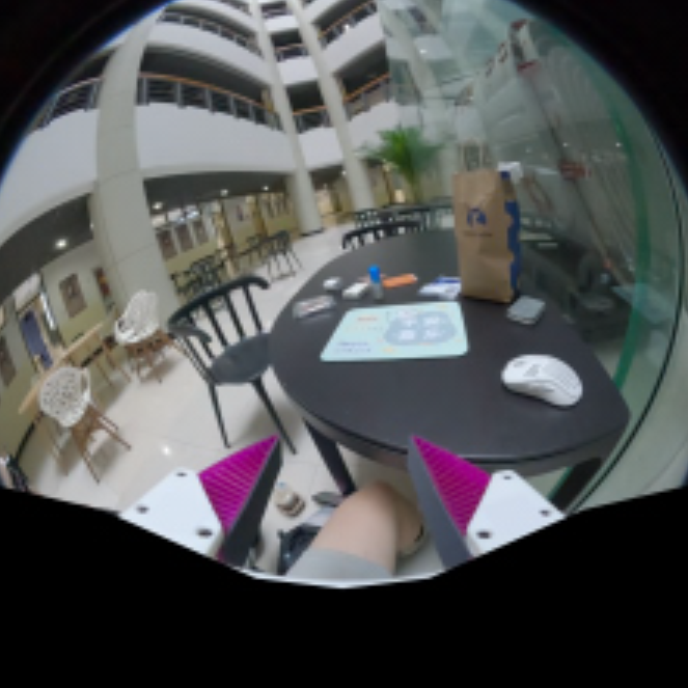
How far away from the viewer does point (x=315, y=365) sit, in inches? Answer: About 18.8 in.
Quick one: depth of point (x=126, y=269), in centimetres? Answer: About 243.7 cm.
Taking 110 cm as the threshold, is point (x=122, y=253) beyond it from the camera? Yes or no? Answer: Yes.
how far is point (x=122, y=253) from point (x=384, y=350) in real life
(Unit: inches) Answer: About 140.5 in.
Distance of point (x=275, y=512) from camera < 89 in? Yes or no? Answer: Yes.
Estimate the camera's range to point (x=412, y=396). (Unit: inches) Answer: About 13.8 in.
